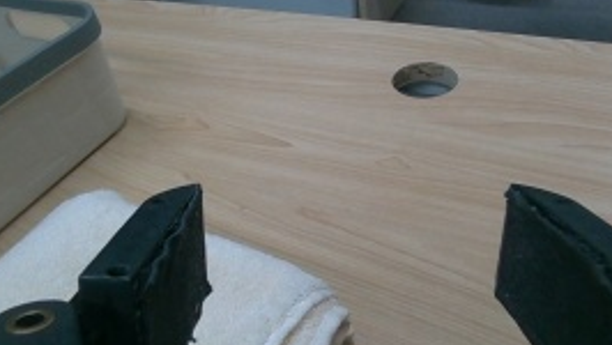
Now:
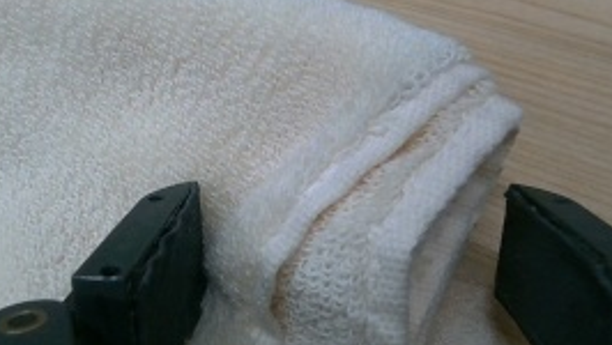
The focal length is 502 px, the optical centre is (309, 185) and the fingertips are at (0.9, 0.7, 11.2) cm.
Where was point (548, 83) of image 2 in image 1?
[385, 291]
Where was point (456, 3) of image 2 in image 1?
[338, 241]
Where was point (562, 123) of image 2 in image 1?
[388, 314]
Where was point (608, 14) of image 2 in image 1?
[418, 251]
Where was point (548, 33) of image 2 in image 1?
[386, 261]
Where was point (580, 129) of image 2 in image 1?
[397, 318]
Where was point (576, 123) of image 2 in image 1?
[395, 314]
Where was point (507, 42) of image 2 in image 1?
[364, 266]
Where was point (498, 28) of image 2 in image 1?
[359, 257]
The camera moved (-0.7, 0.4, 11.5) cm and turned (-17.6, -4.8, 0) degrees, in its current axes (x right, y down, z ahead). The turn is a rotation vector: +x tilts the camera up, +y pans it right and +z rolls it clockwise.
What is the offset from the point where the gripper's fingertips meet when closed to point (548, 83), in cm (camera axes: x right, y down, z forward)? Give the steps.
Same point in image 1: (385, 291)
Lens distortion: small
With the camera's turn undone = (385, 291) rotated by (17.6, 4.8, 0) degrees = (427, 135)
Parallax in x = 427 - 548 = -121 px
Pixels from centre = 427 - 309 = 118 px
Depth = (focal length * move right - pixels from centre * move ahead) / parallax = (502 * (-0.7) - 118 * 11.5) / (-121) = (-351.4 - 1357) / (-121) = -1708.4 / (-121) = 14.1 cm
Right of the camera = (x - centre x) * depth / focal length = (548 - 309) * 14.1 / 502 = 6.7 cm
Down from the camera = (y - centre y) * depth / focal length = (83 - 185) * 14.1 / 502 = -2.9 cm
Offset = (right, down, depth) - fingertips = (6.7, -2.9, 14.1) - (0.9, 0.7, 11.2) = (5.8, -3.6, 2.9) cm
Would the fingertips close on that exact spot? no
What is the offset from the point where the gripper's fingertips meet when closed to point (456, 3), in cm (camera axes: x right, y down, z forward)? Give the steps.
Same point in image 1: (338, 241)
Lens distortion: small
With the camera's turn undone = (338, 241) rotated by (17.6, 4.8, 0) degrees = (382, 85)
Parallax in y = 85 - 3 = 82 px
Pixels from centre = 85 - 185 = -100 px
Depth = (focal length * move down - pixels from centre * move ahead) / parallax = (502 * 0.4 - (-100) * 11.5) / 82 = (200.8 - (-1150)) / 82 = 1350.8 / 82 = 16.5 cm
Right of the camera = (x - centre x) * depth / focal length = (456 - 309) * 16.5 / 502 = 4.8 cm
Down from the camera = (y - centre y) * depth / focal length = (3 - 185) * 16.5 / 502 = -6.0 cm
Offset = (right, down, depth) - fingertips = (4.8, -6.0, 16.5) - (0.9, 0.7, 11.2) = (3.9, -6.7, 5.3) cm
Would the fingertips close on that exact spot? no
